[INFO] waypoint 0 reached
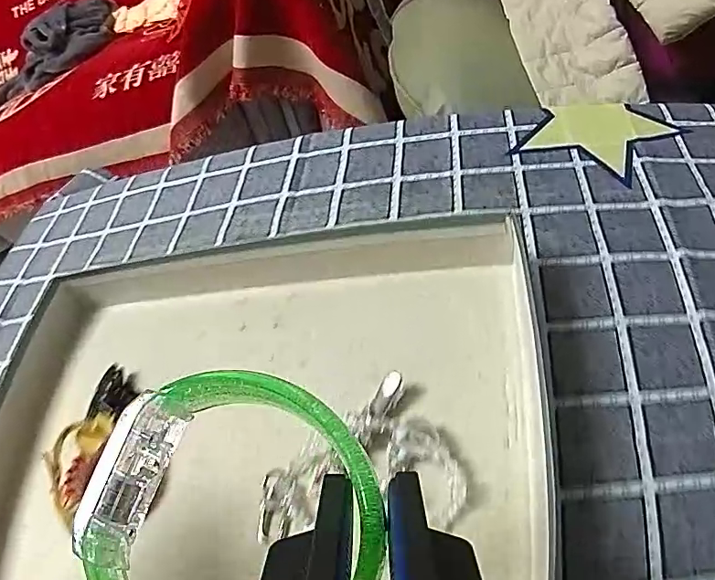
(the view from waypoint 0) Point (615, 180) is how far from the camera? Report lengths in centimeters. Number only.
32.2
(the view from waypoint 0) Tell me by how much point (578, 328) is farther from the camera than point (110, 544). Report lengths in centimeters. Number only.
13.5
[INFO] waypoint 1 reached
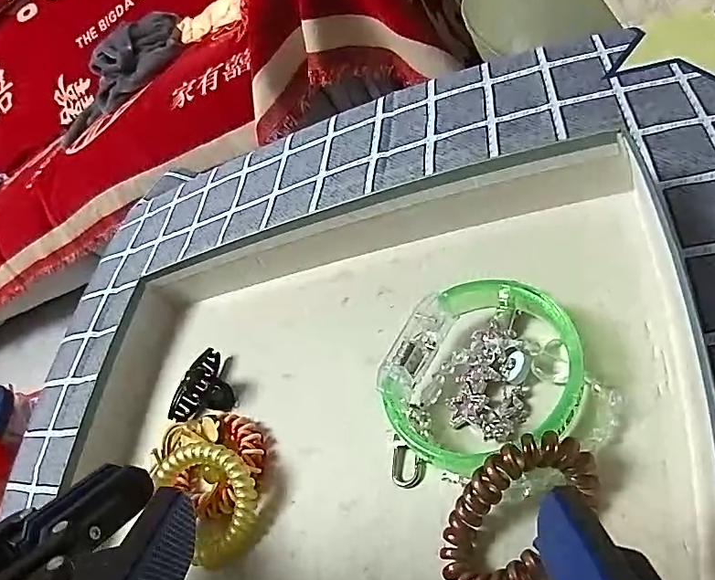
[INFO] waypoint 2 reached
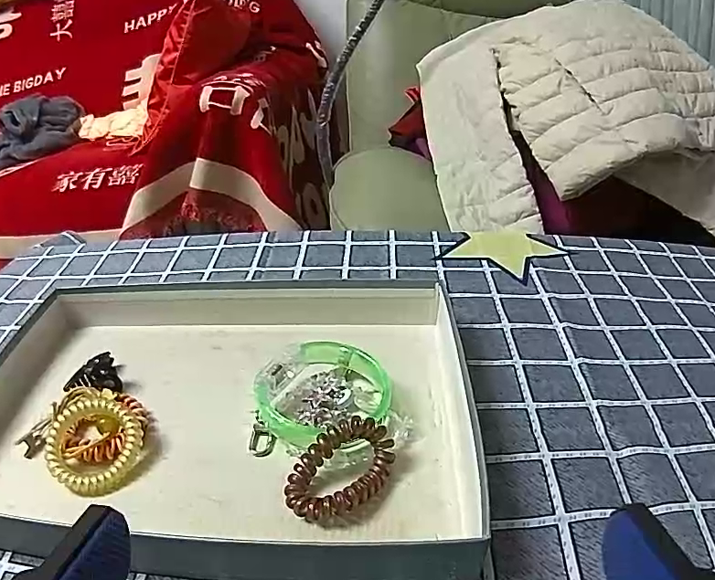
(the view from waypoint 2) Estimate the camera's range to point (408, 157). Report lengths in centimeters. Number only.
92.0
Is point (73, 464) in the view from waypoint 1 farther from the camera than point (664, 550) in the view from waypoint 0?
yep
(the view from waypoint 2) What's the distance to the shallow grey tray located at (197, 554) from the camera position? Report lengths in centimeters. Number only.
20.7
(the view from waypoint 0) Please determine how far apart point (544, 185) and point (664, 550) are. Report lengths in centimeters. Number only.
22.6
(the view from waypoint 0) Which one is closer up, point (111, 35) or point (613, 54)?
point (613, 54)
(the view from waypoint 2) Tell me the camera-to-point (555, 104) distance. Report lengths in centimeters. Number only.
68.0
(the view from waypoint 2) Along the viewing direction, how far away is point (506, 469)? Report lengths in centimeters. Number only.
27.6
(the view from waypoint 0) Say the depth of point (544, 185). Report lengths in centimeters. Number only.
33.2
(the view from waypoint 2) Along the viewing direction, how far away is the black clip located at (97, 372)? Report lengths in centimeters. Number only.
32.3
